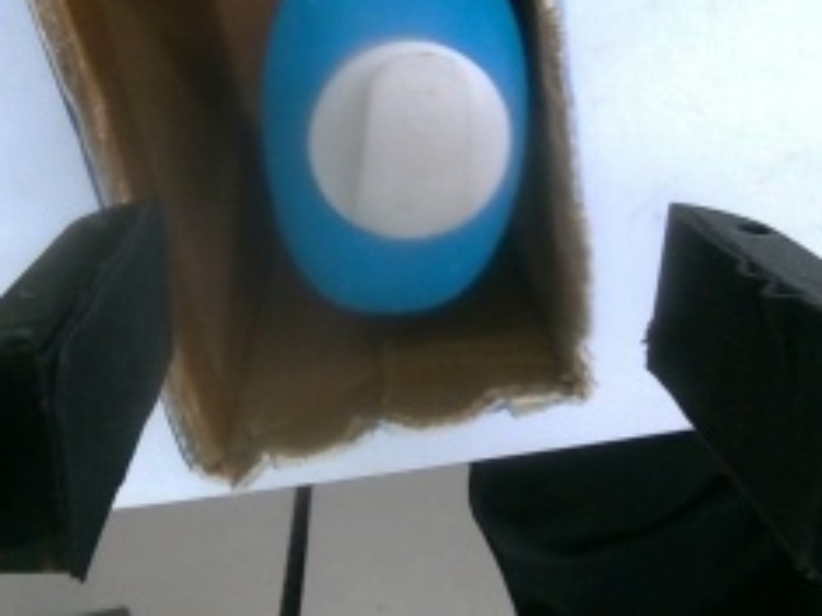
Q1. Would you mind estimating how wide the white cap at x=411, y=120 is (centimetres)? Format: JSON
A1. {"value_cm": 3.3}

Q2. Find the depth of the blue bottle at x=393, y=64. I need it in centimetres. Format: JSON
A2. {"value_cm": 12.1}

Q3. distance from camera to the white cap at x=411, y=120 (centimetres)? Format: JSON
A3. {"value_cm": 12.4}

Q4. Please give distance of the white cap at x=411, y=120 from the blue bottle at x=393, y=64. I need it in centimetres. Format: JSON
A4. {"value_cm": 1.0}

